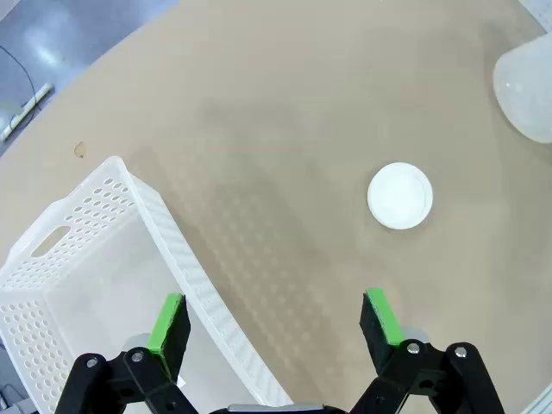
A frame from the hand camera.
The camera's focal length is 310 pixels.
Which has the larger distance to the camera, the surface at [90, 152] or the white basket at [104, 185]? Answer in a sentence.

It would be the surface at [90, 152].

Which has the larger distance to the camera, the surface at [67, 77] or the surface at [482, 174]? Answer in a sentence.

It would be the surface at [67, 77].

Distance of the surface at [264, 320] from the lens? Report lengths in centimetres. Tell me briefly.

Roughly 24.6 cm.

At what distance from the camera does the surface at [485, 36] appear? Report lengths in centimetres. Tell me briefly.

Close to 25.6 cm.

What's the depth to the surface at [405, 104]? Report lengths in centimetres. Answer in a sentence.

I'd say 25.5 cm.

